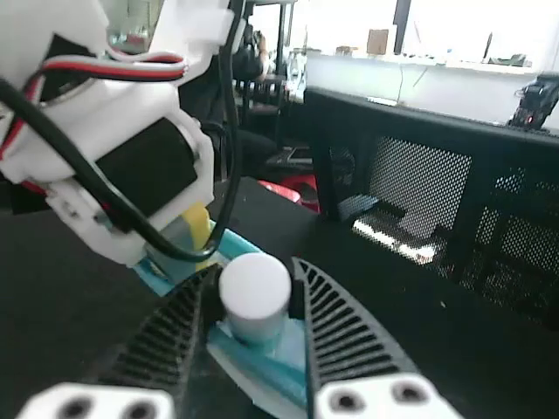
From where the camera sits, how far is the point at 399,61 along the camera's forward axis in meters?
2.70

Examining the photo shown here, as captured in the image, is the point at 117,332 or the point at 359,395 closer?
the point at 359,395

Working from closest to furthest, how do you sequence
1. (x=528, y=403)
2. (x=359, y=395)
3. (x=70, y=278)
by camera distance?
(x=359, y=395), (x=528, y=403), (x=70, y=278)

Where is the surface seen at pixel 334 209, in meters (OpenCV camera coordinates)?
(0.093, 0.009, 0.604)

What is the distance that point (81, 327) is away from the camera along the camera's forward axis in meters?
0.35

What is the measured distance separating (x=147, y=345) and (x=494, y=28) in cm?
286.5

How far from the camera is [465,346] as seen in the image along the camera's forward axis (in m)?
0.35

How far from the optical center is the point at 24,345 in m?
0.33

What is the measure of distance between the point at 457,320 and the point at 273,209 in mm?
279

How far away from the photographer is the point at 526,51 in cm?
228.9

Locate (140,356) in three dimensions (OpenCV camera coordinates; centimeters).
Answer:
(-2.9, 3.3, 8.7)

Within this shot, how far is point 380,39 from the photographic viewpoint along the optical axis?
112.03 inches

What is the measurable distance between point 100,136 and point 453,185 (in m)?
0.44

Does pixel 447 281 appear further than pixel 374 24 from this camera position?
No

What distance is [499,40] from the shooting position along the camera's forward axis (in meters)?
2.37

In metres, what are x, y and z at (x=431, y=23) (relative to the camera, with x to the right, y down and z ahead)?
(1.037, -1.199, 2.637)

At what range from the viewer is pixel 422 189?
0.51m

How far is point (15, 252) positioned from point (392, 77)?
2734 millimetres

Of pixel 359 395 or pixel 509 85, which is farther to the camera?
pixel 509 85

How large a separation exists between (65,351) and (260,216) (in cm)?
28.7

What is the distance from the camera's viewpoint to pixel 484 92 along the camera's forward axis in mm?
2421

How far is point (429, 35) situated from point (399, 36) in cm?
20.4

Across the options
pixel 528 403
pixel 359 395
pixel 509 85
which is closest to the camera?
pixel 359 395
